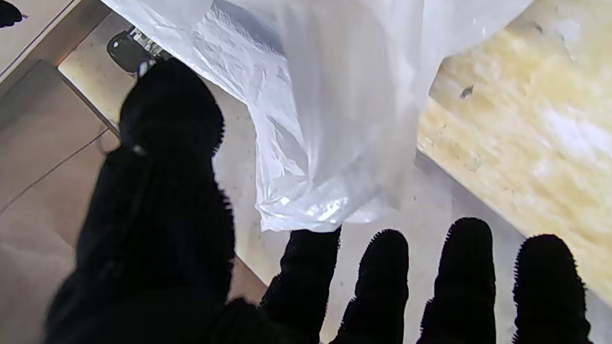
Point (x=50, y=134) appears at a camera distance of 75 centimetres.
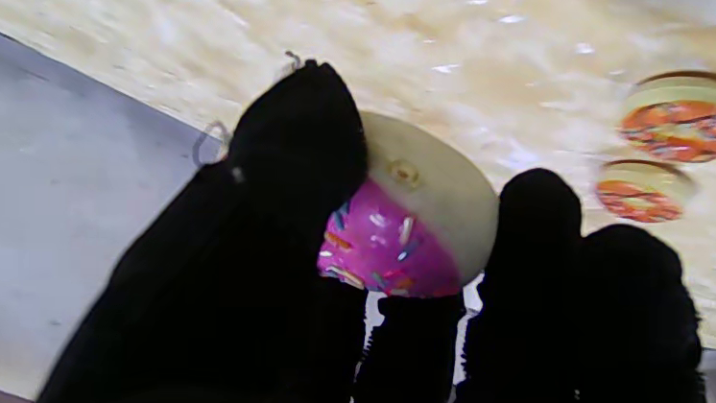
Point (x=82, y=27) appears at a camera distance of 42 centimetres.
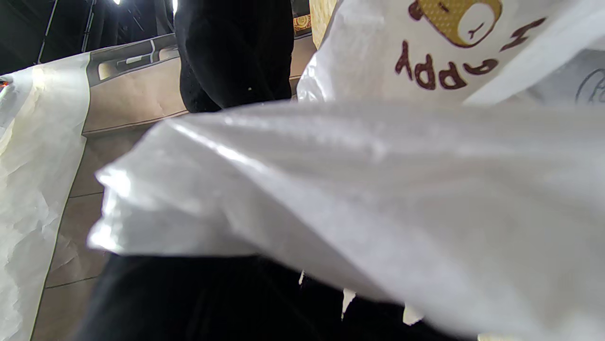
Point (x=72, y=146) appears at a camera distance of 80 centimetres.
